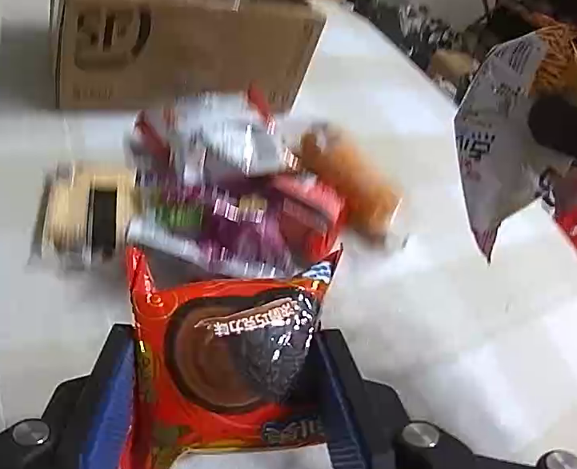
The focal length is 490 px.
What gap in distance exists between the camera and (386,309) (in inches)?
14.47

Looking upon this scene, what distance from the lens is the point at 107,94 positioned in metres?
0.40

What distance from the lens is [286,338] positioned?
0.11 metres

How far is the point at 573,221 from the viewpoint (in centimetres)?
153.7

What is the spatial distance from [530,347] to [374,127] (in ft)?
0.95

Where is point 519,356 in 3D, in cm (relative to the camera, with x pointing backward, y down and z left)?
(-37.9, 10.4, -19.9)

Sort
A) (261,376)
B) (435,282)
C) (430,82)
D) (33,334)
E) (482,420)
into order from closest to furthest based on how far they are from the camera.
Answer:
(261,376)
(33,334)
(482,420)
(435,282)
(430,82)

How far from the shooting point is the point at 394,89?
63.5 cm

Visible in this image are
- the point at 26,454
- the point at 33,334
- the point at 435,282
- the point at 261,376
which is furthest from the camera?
the point at 435,282

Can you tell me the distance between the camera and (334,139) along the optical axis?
16.51 inches

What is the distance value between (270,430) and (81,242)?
24.0 centimetres

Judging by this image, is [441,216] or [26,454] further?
[441,216]

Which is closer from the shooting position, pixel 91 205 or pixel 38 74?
pixel 91 205

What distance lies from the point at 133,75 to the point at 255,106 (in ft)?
0.36

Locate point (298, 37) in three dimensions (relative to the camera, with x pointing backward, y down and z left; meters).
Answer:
(-0.423, -0.178, -0.012)

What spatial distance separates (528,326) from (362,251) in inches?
6.90

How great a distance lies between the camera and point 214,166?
1.146 ft

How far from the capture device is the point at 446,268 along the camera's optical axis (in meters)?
0.42

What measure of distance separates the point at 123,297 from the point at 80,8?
0.23 metres

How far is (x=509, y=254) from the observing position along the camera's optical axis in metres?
0.47

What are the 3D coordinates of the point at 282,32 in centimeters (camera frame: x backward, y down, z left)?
(-41.4, -17.9, 0.2)

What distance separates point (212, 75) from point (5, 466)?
15.93 inches

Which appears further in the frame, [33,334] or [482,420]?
[482,420]
